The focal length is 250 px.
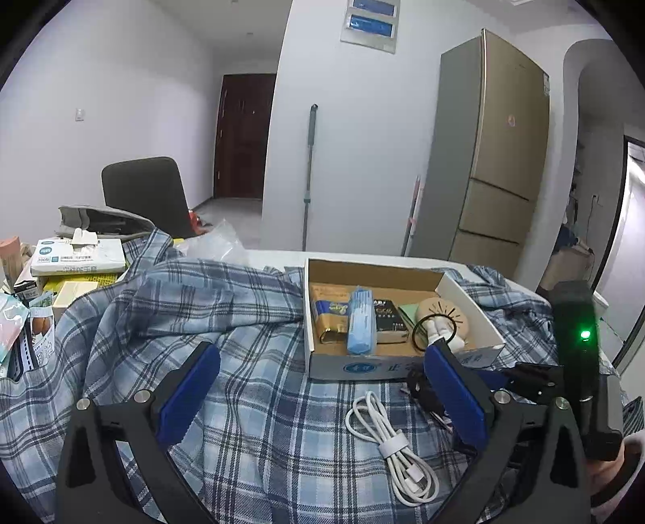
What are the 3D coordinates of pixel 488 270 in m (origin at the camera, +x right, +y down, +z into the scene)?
(0.419, -0.004, 0.523)

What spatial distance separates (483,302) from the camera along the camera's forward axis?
37.9 centimetres

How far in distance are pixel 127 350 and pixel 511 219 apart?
146.2 centimetres

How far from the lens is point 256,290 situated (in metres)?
0.302

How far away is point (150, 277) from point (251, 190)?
393.9 centimetres

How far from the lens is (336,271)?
0.373m

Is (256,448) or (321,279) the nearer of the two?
(256,448)

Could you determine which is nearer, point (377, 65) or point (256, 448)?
point (256, 448)

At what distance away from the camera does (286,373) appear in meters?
0.229

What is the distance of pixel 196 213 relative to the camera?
10.116ft

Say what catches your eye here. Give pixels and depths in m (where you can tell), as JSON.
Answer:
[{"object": "dark chair", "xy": [144, 194], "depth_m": 0.683}, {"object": "coiled white cable", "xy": [387, 439]}, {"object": "box", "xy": [363, 365], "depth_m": 0.213}, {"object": "shirt", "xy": [241, 323], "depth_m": 0.258}, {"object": "fridge", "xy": [496, 161], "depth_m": 0.847}]

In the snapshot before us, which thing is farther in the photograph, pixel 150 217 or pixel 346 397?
pixel 150 217

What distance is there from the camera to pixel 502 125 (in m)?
0.757

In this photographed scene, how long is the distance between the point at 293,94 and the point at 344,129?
0.349 metres

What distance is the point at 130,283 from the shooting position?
0.197 meters

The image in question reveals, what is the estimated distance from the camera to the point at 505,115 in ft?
2.395

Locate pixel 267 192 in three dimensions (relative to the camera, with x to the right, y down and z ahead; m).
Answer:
(-0.311, -0.457, 1.342)

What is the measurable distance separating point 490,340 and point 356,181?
4.109ft
